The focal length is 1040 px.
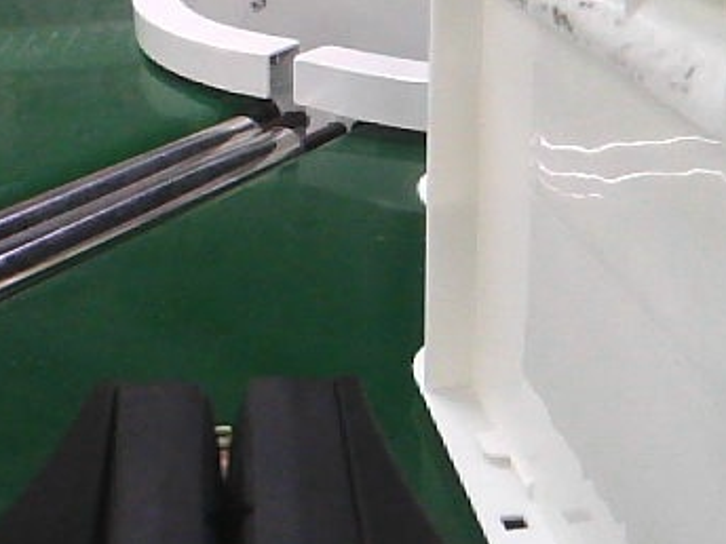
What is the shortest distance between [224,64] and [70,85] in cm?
14.5

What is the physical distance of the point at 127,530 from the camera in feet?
0.298

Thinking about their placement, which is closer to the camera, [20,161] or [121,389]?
[121,389]

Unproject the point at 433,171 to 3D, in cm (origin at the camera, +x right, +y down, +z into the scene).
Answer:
(2.5, -3.6, 37.9)

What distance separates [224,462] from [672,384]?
16.2 centimetres

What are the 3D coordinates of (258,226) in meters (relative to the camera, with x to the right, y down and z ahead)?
(-0.056, -0.024, 0.558)

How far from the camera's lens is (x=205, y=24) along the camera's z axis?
790 mm

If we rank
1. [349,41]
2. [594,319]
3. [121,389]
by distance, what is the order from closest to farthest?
[121,389] → [594,319] → [349,41]

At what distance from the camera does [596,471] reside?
302 mm

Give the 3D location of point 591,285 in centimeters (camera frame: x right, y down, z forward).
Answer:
(6.1, 0.3, 29.3)

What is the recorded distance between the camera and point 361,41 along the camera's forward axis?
1135mm

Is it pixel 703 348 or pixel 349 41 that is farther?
pixel 349 41

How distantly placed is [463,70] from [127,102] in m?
0.448

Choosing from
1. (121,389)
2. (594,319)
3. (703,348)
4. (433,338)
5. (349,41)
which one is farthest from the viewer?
(349,41)

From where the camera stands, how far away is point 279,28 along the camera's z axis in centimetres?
111.7

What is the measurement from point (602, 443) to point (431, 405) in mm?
117

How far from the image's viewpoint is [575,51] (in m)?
0.276

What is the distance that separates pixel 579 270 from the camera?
0.300 meters

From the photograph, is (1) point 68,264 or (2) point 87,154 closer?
(1) point 68,264

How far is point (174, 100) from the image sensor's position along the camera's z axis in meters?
0.759

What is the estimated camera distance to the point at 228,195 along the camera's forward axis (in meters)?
0.599

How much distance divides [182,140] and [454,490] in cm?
36.1

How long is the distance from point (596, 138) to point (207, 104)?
50.8cm
